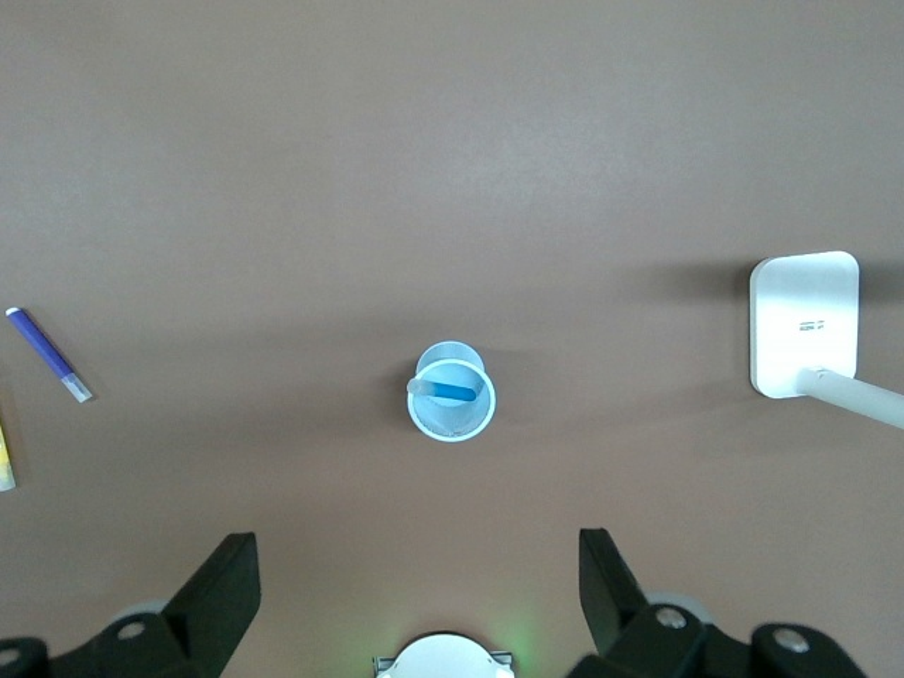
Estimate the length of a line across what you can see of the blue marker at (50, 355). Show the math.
True size ≈ 13.3 cm
Edges: (11, 308), (87, 399)
Size in the image = √((87 - 11)² + (399 - 308)²) = 119 px
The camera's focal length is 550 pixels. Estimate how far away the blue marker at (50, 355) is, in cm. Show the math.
Depth = focal length · true size / size in the image = 550 · 13.3 / 119 = 61.5 cm
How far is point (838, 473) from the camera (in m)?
0.689
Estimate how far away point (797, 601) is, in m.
0.727
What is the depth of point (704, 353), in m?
0.656
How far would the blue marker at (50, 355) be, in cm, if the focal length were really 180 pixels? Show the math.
Depth = focal length · true size / size in the image = 180 · 13.3 / 119 = 20.1 cm
